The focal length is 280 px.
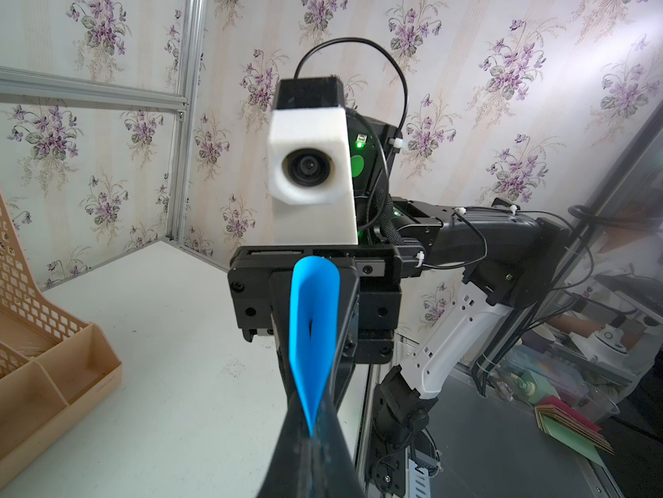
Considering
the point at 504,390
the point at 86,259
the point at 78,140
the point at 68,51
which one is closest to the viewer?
the point at 68,51

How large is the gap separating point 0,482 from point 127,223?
0.573 metres

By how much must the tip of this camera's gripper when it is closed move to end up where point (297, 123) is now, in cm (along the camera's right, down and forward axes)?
(-0.8, -9.6, 1.5)

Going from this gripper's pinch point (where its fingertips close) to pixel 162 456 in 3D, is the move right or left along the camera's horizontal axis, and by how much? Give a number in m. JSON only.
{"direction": "left", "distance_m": 0.247}

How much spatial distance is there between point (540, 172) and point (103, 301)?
39.83 inches

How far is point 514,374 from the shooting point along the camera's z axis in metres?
0.838

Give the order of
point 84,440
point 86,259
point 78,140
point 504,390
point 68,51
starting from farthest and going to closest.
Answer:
point 504,390
point 86,259
point 78,140
point 68,51
point 84,440

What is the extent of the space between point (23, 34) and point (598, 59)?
3.407ft

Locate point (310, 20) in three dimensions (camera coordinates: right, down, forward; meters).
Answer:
(-0.052, -0.519, 0.668)

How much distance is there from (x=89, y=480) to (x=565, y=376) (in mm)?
1161

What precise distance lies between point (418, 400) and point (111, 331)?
601 millimetres

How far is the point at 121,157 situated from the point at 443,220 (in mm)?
759

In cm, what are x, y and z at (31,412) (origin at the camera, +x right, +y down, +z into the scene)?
(-41.6, 21.2, 36.2)

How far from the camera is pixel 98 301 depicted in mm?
579

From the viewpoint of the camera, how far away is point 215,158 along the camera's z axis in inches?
32.56

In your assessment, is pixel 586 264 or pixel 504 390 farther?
pixel 504 390

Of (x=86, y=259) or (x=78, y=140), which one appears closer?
(x=78, y=140)

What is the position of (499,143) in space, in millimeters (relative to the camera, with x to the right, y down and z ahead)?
(381, -225, 661)

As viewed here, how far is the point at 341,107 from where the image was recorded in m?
0.118

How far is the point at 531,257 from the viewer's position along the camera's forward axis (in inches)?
14.92

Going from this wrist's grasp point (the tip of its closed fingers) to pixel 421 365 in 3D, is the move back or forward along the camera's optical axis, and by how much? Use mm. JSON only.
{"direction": "forward", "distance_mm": 397}

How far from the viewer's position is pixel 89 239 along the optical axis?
0.656 meters

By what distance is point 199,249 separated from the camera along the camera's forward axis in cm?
94.8

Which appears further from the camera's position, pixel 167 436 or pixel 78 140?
pixel 78 140

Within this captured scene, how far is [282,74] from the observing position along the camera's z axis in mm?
718

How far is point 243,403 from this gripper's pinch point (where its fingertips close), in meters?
0.501

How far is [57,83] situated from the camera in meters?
0.469
